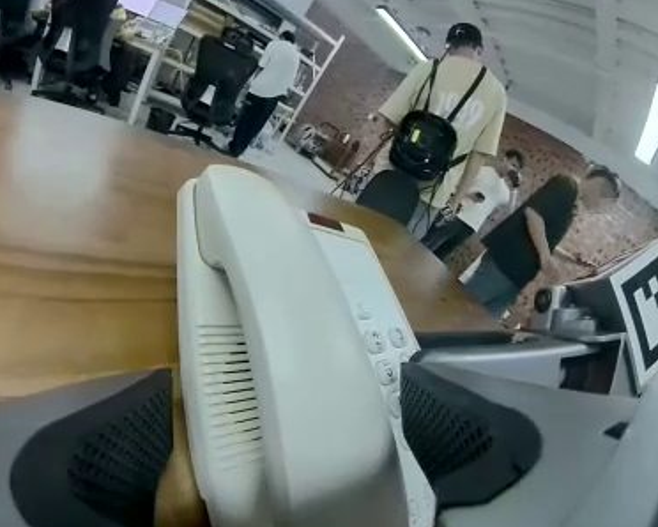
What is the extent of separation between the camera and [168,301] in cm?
16.7

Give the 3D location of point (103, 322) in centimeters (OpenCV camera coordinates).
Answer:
(-13.1, 4.0, 12.5)

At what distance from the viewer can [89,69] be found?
3.396 feet

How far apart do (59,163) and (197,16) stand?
3.207 metres

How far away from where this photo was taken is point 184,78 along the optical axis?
247.1 cm

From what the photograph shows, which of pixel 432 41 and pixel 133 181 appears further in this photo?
pixel 432 41

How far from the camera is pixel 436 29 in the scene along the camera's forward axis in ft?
8.826

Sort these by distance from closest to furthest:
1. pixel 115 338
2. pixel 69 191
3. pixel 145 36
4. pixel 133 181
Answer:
pixel 115 338
pixel 69 191
pixel 133 181
pixel 145 36

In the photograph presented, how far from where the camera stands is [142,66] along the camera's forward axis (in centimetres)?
194.5

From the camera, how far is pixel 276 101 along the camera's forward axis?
7.416ft

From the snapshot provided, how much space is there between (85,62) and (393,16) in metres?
3.300

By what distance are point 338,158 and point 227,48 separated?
333.2cm

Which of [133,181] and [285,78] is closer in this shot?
[133,181]

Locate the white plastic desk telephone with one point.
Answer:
(280, 368)

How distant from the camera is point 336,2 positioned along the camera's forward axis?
2.703 metres

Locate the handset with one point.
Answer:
[260, 315]

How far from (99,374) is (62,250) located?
9.3 centimetres

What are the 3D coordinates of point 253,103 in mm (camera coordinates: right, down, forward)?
(-683, -1507, 2162)

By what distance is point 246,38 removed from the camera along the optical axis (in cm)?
151.2
